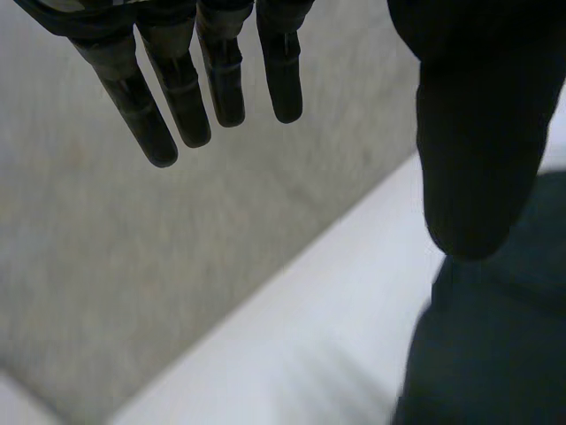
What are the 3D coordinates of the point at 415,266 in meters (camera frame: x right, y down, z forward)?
(0.200, 0.078, 0.527)

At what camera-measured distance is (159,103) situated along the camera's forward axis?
2.063 feet

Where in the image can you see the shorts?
[486, 345]

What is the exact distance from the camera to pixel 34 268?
584 millimetres

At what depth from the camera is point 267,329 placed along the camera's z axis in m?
0.589

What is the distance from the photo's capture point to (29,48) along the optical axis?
564 mm

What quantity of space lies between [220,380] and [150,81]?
0.528 meters

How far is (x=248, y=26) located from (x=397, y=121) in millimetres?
387

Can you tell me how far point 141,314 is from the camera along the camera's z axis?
64.4 cm

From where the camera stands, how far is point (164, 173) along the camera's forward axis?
0.643 meters

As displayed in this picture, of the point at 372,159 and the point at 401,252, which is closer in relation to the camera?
the point at 401,252

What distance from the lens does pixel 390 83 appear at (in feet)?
2.589

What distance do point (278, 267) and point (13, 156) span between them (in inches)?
19.85

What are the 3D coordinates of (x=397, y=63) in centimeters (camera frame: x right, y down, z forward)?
(26.1, -34.9, 79.2)

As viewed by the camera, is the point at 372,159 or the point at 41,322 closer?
the point at 41,322

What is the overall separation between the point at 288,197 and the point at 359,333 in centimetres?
33.2

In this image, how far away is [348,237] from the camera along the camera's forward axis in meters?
0.687
